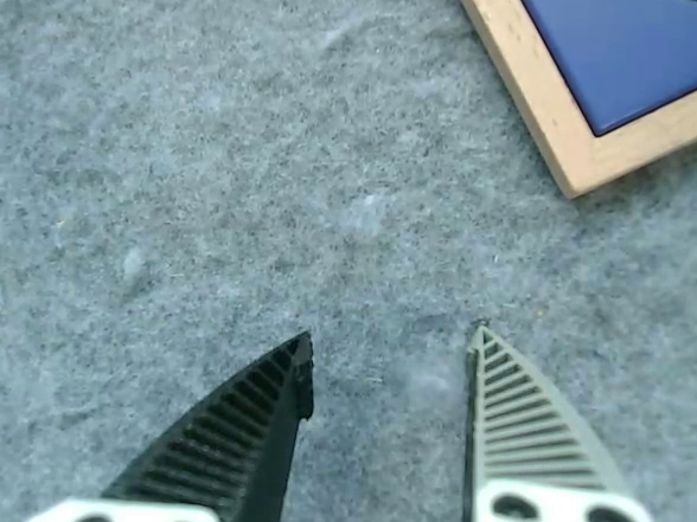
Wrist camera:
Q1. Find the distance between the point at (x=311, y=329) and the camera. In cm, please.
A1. 13.8

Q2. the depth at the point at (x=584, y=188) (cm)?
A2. 12.2

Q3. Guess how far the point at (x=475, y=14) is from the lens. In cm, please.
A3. 13.2

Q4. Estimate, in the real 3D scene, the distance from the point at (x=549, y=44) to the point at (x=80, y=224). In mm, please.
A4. 130

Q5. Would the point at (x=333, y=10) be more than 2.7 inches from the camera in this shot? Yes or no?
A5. yes

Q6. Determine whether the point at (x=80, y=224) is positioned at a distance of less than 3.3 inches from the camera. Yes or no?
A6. no

